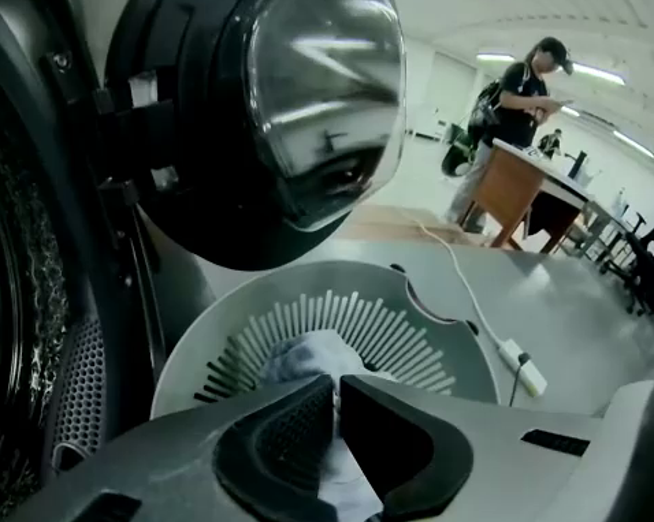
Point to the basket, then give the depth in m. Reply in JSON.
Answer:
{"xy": [435, 324], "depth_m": 0.254}

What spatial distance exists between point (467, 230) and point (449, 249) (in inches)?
21.79

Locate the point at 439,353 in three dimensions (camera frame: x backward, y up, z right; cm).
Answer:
(-24.9, -12.7, 15.7)

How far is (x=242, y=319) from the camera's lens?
0.822 ft

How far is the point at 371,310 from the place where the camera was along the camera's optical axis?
0.322 meters

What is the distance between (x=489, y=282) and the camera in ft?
2.241

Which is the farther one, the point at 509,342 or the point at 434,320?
the point at 509,342

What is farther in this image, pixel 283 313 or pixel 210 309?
pixel 283 313

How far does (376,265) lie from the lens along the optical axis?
266mm

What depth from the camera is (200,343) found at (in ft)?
0.633

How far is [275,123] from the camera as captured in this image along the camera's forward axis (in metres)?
0.137

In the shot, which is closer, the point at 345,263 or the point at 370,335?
the point at 345,263

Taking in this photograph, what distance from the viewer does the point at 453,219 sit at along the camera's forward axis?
50.85 inches

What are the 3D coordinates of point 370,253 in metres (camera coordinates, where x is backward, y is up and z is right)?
(-0.731, 0.028, 0.154)

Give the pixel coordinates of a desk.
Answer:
[531,187]

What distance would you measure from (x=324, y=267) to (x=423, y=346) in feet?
0.619

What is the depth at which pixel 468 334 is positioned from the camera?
20.7 centimetres

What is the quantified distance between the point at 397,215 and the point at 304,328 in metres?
1.090

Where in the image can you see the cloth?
(352,485)

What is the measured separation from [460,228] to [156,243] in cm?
144.5
